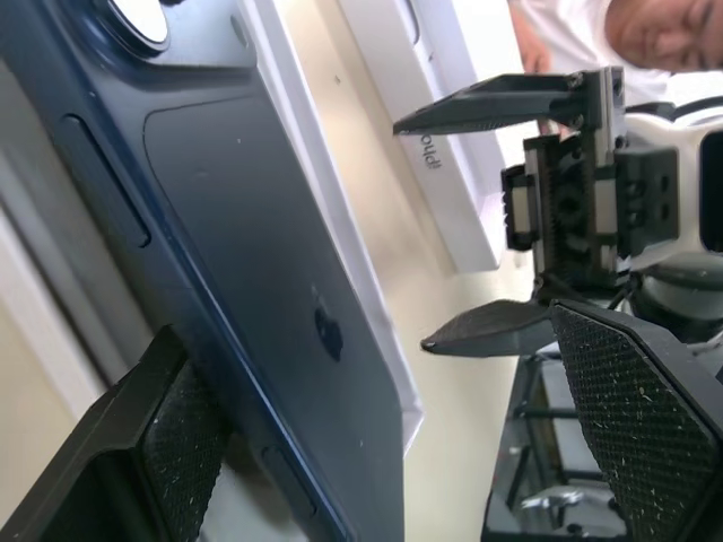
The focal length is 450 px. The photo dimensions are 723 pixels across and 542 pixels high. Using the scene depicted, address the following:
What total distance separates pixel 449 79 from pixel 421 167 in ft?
0.285

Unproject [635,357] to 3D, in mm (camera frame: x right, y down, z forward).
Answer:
(43, 13, 70)

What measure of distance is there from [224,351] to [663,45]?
3.355 feet

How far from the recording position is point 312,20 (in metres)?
0.226

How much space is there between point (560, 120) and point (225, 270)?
134mm

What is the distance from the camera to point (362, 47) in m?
0.265

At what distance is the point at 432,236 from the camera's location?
316 mm

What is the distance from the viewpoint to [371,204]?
9.86 inches

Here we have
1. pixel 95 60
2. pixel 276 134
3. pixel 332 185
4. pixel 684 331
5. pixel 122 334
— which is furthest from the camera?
pixel 684 331

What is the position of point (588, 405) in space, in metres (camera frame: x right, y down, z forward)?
(0.043, 0.025, 0.085)

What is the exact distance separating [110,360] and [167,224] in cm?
4.0

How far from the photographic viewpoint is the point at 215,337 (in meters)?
0.072

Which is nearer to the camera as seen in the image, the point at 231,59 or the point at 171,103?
the point at 171,103

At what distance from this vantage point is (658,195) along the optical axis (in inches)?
5.75

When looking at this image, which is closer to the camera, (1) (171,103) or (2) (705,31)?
(1) (171,103)

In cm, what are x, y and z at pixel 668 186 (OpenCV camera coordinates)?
(10.1, -2.9, 14.6)

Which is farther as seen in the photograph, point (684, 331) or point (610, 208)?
point (684, 331)

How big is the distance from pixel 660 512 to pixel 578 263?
4.66 inches

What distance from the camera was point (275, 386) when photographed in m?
0.079

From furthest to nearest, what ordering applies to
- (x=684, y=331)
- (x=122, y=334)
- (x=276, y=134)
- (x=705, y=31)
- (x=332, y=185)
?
(x=705, y=31)
(x=684, y=331)
(x=332, y=185)
(x=276, y=134)
(x=122, y=334)

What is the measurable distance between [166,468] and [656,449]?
71 mm

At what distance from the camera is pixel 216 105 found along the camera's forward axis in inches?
3.84

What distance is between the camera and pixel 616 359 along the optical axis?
0.246 ft
